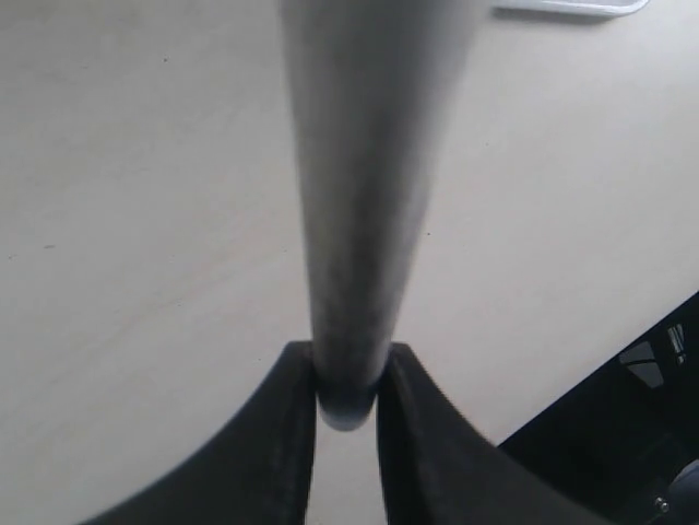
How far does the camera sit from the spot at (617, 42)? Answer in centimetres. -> about 34.1 cm
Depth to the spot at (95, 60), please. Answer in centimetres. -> about 25.7 cm
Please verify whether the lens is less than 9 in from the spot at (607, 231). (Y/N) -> N
